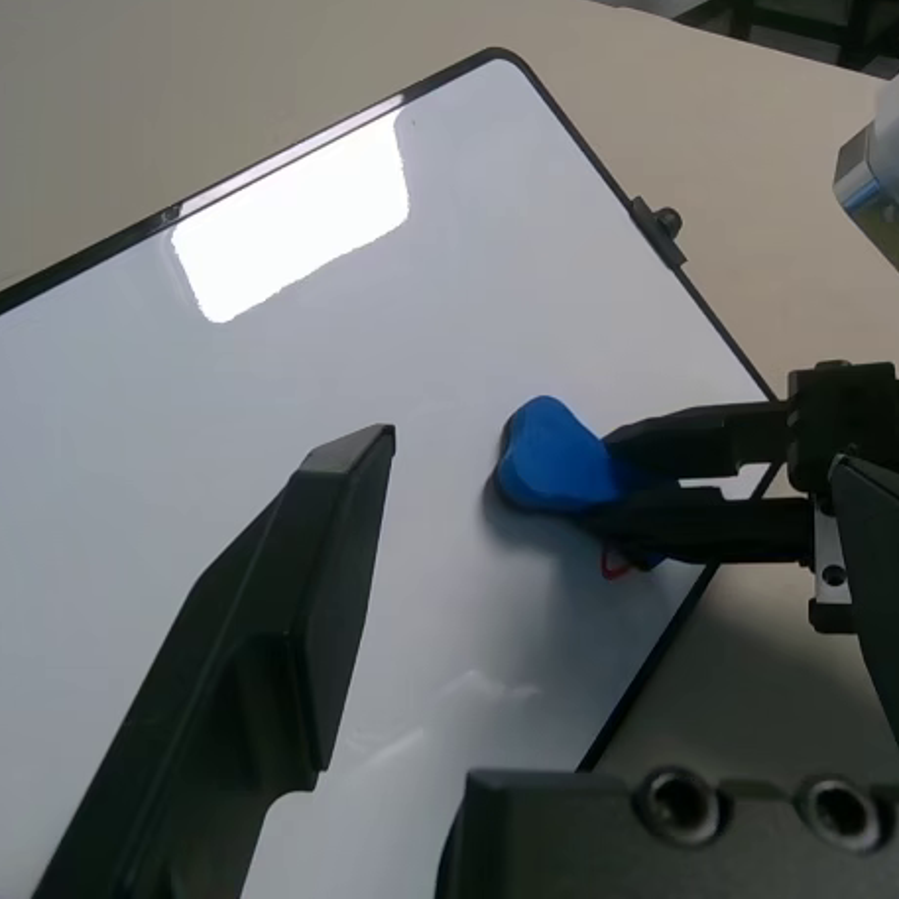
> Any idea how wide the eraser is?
Around 4.4 centimeters
